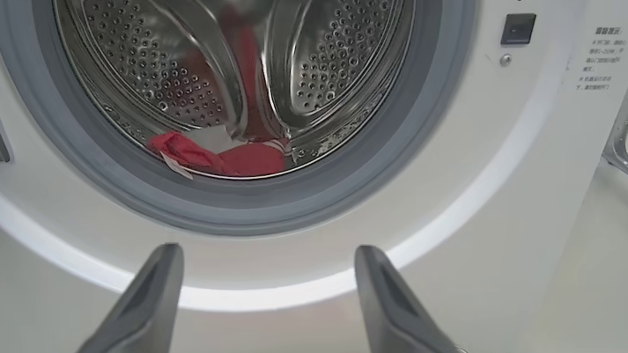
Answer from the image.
The estimated depth of the surface at [167, 164] from the camera is 38.0 centimetres.
In this image, the depth of the surface at [450, 223] is roughly 38.1 centimetres.
A straight line from the surface at [202, 193] to the surface at [269, 220] would be 6.3 centimetres long.
Measured from the camera, the surface at [352, 351] is 43.8 centimetres away.
From the lens, the surface at [198, 319] is about 38.0 centimetres away.
Straight-line distance, the surface at [167, 164] to the surface at [450, 223]: 25.5 centimetres.
